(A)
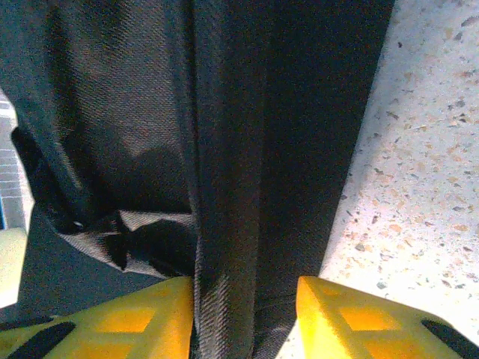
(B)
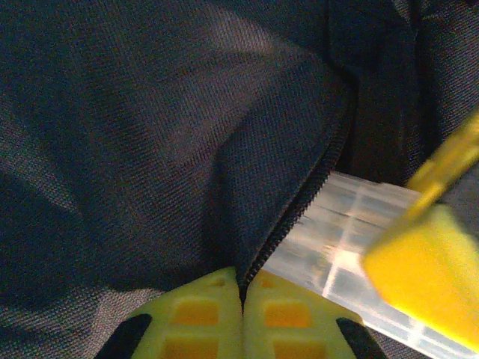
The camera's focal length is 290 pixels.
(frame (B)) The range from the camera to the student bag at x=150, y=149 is 9.6 cm.
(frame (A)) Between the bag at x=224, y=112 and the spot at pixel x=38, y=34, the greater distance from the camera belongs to the spot at pixel x=38, y=34.
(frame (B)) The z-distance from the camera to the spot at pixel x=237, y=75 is 10.4 cm.
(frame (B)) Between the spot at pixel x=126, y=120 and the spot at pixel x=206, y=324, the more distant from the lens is the spot at pixel x=126, y=120.
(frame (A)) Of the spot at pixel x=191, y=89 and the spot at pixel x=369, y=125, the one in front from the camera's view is the spot at pixel x=191, y=89.
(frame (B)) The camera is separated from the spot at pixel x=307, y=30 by 11.2 cm.
